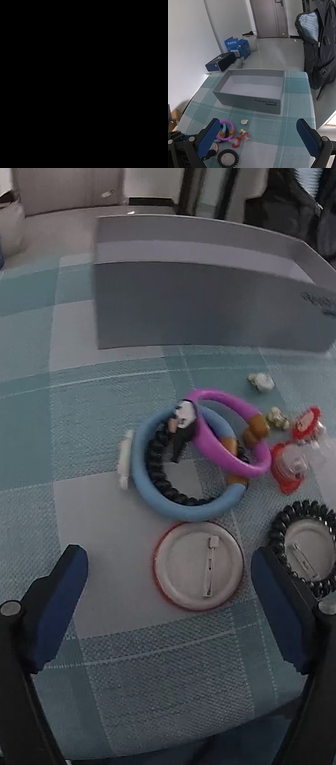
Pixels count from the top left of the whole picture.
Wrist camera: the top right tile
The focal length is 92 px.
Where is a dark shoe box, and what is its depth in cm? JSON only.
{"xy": [220, 62], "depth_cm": 93.9}
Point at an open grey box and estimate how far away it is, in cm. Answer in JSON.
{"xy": [250, 99], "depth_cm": 19.8}
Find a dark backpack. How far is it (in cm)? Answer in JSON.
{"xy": [321, 49], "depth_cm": 28.3}
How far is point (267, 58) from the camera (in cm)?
131.5
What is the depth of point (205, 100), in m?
0.300
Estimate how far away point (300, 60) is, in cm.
114.6
